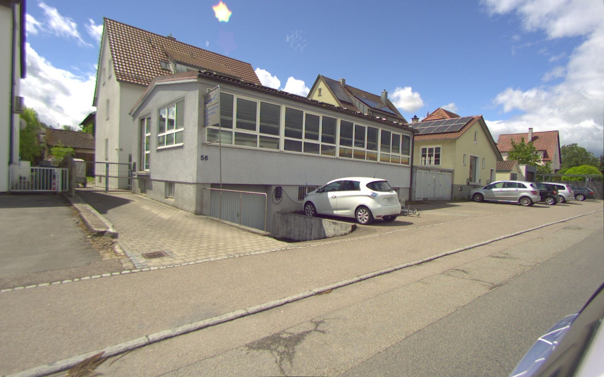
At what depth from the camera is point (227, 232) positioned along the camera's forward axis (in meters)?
7.83

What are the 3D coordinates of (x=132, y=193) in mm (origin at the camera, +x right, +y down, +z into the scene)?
(-9145, 452, 17255)

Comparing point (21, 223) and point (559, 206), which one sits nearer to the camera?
point (21, 223)

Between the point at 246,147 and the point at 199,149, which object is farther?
the point at 246,147

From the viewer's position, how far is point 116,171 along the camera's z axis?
19617mm

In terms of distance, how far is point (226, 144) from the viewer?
11280mm

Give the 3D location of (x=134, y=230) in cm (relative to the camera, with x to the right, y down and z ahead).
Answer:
(-401, 108, 766)

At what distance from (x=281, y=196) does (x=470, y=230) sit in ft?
22.5

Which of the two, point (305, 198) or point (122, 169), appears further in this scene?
point (122, 169)

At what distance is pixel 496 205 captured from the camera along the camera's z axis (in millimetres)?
19132

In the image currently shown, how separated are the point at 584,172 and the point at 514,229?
41249 millimetres

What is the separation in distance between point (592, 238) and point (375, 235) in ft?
20.9

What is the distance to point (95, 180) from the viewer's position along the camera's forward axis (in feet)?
86.5

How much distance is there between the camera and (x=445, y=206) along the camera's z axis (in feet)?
56.2

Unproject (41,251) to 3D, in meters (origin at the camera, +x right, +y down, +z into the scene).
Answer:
(-4.35, 1.09, 5.30)

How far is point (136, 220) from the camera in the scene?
9.11 metres

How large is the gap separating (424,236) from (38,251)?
27.7ft

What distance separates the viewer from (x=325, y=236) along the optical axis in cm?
1068

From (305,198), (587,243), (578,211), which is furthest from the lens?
(578,211)

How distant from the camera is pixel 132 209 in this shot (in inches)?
438

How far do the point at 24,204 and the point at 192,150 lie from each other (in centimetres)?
514

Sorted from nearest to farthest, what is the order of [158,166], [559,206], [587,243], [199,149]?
[587,243], [199,149], [158,166], [559,206]

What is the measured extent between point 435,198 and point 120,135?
20817 millimetres
